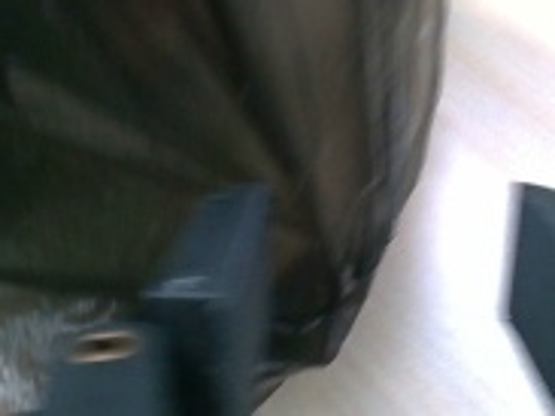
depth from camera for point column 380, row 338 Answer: Roughly 19.9 cm from the viewpoint.
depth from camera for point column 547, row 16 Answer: Roughly 27.9 cm from the viewpoint.
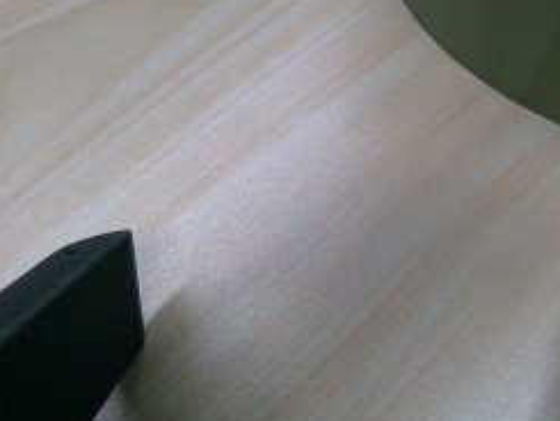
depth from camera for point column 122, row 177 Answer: Roughly 11.8 cm from the viewpoint.
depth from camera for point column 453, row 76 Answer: Roughly 12.3 cm from the viewpoint.
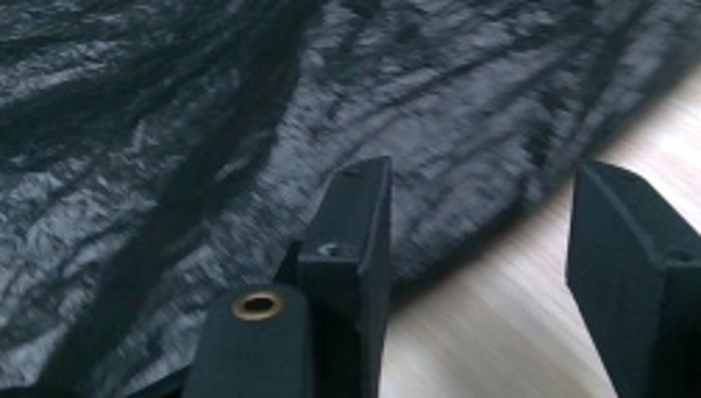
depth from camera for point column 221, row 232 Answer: Roughly 14.2 cm from the viewpoint.
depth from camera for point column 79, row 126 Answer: Roughly 17.1 cm from the viewpoint.
